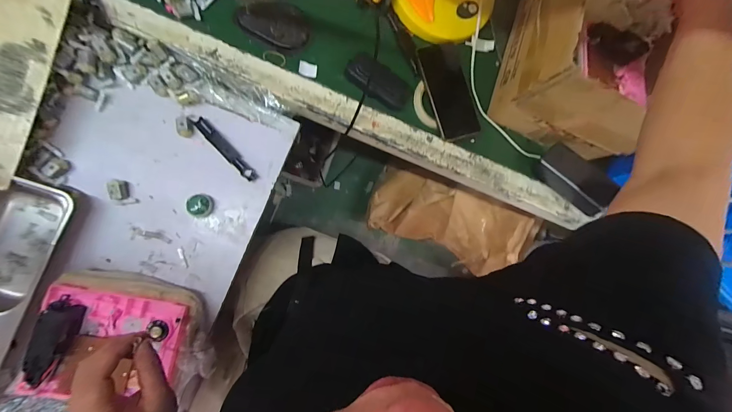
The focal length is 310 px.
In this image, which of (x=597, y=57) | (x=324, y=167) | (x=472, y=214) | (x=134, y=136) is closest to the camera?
(x=134, y=136)

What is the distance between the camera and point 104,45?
42.8 centimetres

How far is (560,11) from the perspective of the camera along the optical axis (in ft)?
1.41

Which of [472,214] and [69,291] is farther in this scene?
[472,214]

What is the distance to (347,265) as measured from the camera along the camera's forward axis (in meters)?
0.56

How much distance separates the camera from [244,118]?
1.598ft

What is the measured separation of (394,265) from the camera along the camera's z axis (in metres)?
0.58

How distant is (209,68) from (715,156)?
608 millimetres

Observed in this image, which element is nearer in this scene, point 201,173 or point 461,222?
point 201,173

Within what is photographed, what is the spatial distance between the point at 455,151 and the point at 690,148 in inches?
11.37

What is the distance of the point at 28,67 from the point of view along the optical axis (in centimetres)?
39.3

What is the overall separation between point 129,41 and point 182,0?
99 millimetres

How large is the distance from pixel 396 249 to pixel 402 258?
46mm

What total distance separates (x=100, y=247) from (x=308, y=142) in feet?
2.18

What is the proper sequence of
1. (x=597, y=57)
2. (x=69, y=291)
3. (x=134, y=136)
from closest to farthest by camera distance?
1. (x=69, y=291)
2. (x=134, y=136)
3. (x=597, y=57)

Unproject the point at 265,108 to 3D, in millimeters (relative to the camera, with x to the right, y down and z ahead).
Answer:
(-156, -151, 484)

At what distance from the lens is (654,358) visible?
0.17 metres

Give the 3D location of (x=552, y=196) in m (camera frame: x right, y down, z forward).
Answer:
(0.342, -0.017, 0.572)

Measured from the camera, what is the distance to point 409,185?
1026mm

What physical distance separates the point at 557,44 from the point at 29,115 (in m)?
0.69

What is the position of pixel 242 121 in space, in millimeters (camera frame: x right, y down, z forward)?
(-193, -132, 487)

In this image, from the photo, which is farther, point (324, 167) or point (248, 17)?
point (324, 167)

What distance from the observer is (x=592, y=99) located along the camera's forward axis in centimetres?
41.6
